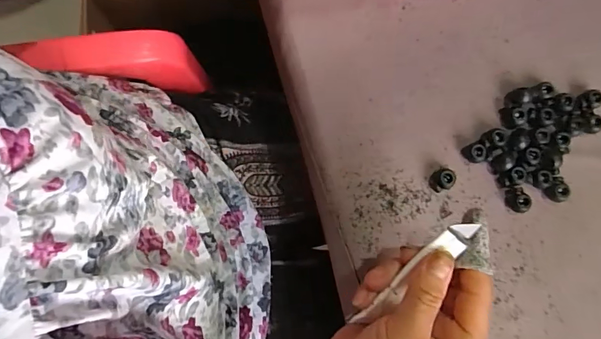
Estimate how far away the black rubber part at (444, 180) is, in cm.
32.4
